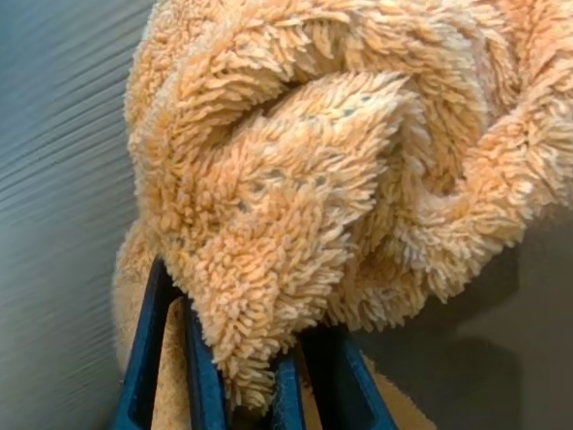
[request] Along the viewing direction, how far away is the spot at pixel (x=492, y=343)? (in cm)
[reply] Somewhere near 23.6cm.
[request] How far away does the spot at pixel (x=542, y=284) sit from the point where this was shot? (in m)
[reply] Looks like 0.230m.
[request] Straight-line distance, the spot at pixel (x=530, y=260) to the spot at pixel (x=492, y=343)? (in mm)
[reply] That's roughly 32mm.
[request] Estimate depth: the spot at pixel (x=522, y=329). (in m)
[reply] Around 0.231m.
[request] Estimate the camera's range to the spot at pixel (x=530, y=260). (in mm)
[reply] 233mm, roughly.
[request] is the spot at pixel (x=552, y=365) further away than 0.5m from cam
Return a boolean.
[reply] false
